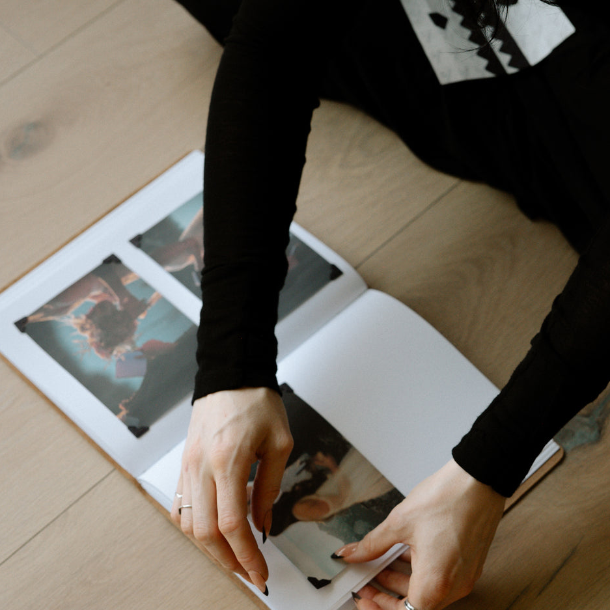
How much distance separates the camera from the photo of person at (190, 255)? I need it in meters. -> 0.934 m
Tell me the distance from the camera to pixel (340, 288). I need it in meters. -> 0.916 m
Is distance camera to pixel (309, 444) smaller than 0.4 m? -> no
